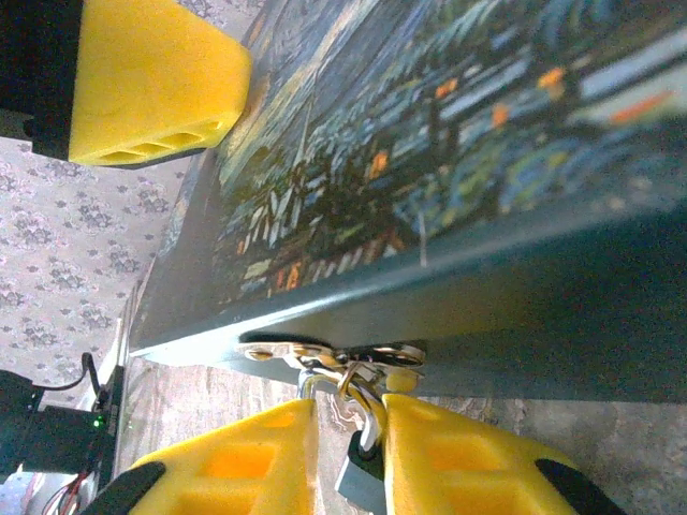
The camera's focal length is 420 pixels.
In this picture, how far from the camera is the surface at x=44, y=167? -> The depth is 57.1cm.
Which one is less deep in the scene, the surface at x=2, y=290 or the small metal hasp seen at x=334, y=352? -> The small metal hasp seen at x=334, y=352 is nearer.
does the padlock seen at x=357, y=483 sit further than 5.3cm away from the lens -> yes
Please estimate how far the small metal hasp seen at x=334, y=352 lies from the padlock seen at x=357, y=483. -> Estimated: 3.5cm.
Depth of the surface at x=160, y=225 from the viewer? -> It's about 65.9cm away.
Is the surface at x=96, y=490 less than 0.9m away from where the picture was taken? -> yes
